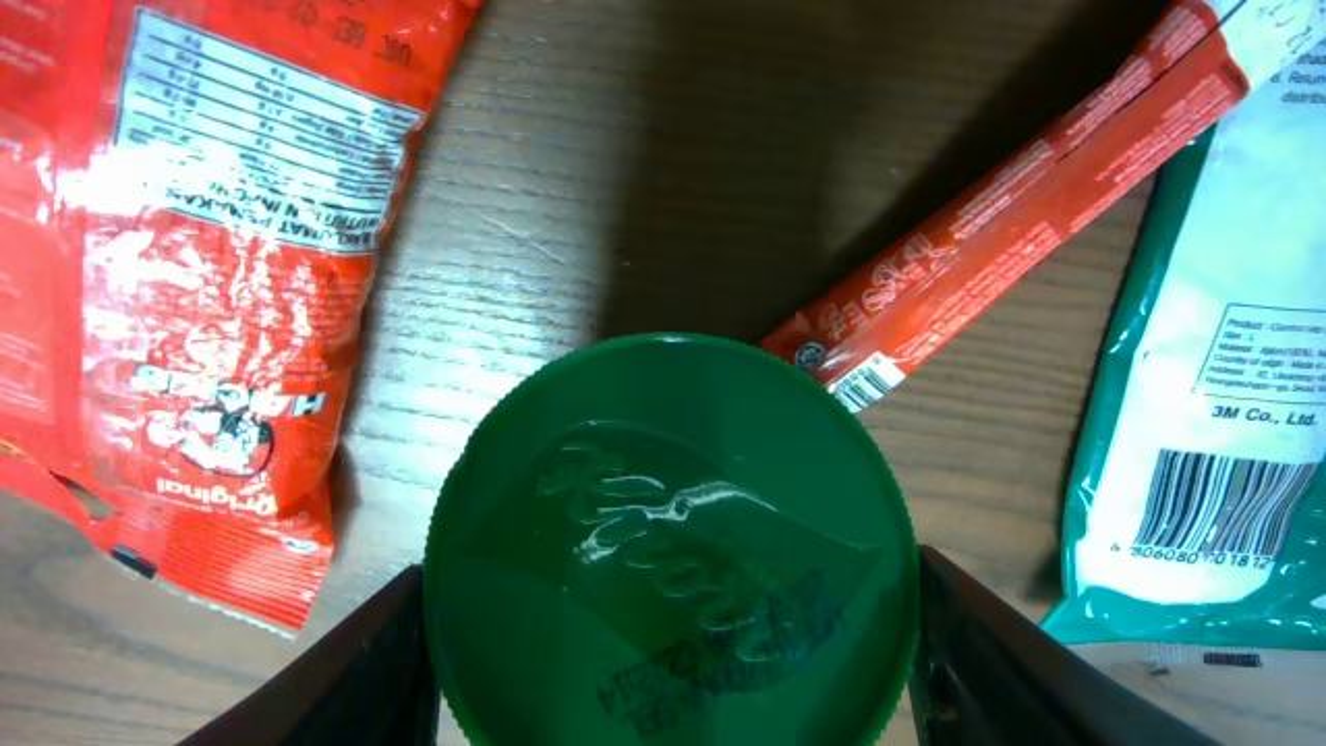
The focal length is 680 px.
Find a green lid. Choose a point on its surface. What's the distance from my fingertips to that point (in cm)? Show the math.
Where the fingertips would meet: at (655, 616), depth ≈ 9.5 cm
Green lid: at (670, 560), depth ≈ 7.3 cm
Ahead = object depth - fingertip depth = 7.3 - 9.5 = -2.2 cm
Right of the fingertips ≈ 0.2 cm
Down from the fingertips ≈ -1.4 cm
Total distance = √(ahead² + right² + down²) = √((-2.2)² + 0.2² + (-1.4)²) = 2.6 cm
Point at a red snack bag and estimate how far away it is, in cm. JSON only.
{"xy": [891, 313], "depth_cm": 14.6}
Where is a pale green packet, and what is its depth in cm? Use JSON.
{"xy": [1194, 514], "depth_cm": 16.7}
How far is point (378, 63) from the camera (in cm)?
11.6
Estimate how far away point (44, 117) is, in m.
0.107
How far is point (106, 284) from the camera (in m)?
0.119
